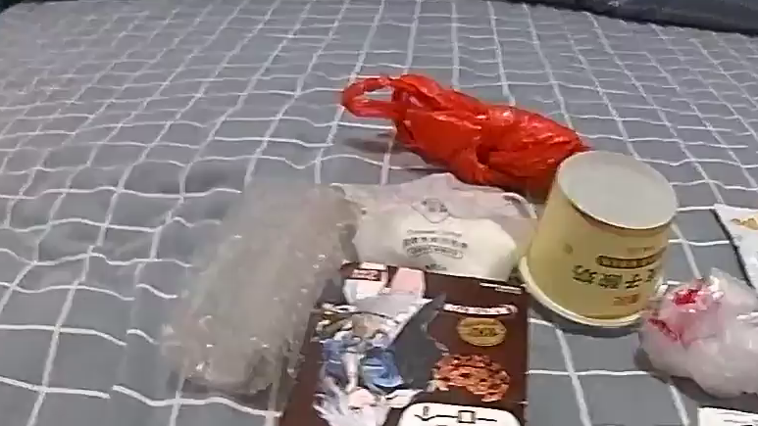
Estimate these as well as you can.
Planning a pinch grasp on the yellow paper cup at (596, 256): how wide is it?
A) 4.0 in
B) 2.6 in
B
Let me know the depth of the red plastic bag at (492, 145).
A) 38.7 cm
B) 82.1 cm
A
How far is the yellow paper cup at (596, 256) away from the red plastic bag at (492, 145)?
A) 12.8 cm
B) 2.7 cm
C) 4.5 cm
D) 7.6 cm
A
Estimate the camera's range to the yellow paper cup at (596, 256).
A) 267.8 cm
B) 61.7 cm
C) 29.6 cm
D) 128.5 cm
C
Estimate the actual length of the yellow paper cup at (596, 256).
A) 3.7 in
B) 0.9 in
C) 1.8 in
A
